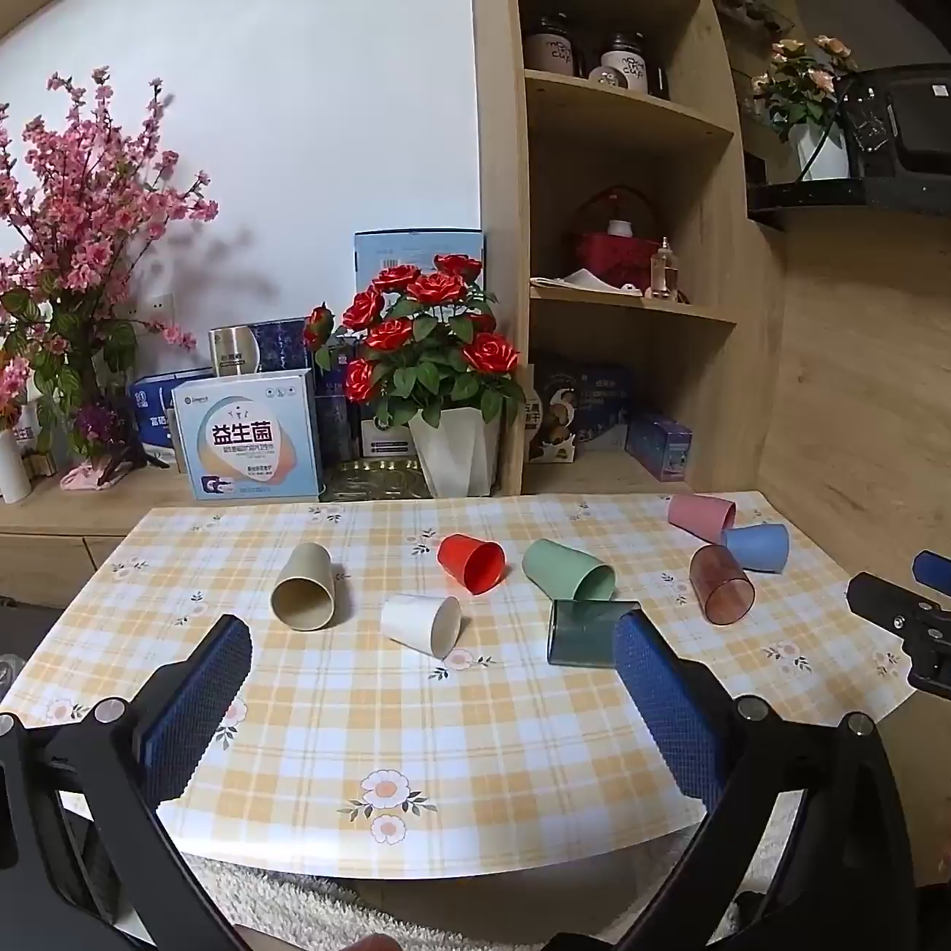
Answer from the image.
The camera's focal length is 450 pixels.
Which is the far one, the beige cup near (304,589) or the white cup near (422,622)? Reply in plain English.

Of the beige cup near (304,589) and the white cup near (422,622), the camera is farther from the beige cup.

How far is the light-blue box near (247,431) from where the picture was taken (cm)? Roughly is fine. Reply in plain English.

The picture puts the light-blue box near (247,431) at a depth of 79cm.

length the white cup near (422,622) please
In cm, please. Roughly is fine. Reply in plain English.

The real-world length of the white cup near (422,622) comes to approximately 8cm.

